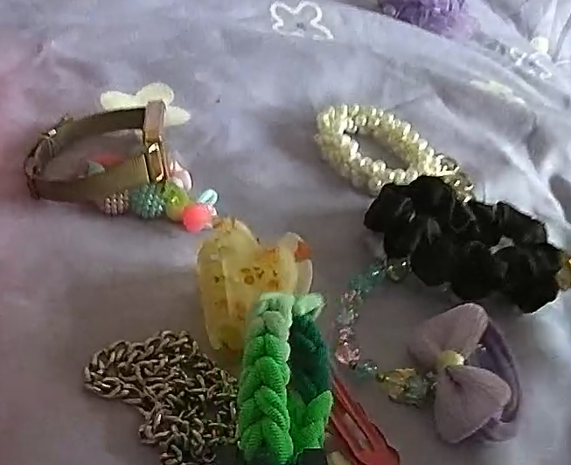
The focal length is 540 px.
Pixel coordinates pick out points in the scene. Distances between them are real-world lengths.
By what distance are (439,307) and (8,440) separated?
0.158 metres

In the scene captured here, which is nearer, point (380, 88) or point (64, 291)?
point (64, 291)

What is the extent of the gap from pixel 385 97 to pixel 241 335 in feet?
0.624

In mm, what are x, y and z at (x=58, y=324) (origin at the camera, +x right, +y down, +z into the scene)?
(-72, 27, 158)

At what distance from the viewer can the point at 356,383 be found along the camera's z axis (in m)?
0.167

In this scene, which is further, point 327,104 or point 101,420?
point 327,104

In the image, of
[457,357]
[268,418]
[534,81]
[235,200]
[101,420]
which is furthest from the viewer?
[534,81]

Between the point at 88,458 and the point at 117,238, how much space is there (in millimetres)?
83

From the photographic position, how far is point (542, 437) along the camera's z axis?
16.3 centimetres

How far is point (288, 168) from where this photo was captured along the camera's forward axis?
23.6 cm

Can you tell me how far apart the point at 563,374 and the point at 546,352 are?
0.011 m

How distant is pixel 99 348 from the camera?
0.510 feet

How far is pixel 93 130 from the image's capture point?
22.5 centimetres

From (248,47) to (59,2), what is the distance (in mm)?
120

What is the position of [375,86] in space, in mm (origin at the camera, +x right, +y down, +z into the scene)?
(51, -85, 301)

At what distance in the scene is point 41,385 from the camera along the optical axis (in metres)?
0.141

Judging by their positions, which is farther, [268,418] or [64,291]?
[64,291]

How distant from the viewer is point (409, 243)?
0.651 feet

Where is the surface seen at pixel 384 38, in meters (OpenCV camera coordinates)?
(0.068, -0.136, 0.354)

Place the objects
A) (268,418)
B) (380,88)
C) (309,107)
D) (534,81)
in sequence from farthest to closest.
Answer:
1. (534,81)
2. (380,88)
3. (309,107)
4. (268,418)

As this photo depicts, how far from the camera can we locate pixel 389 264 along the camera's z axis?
21.1 centimetres

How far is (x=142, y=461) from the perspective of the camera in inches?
5.22

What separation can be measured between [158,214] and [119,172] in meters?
0.022
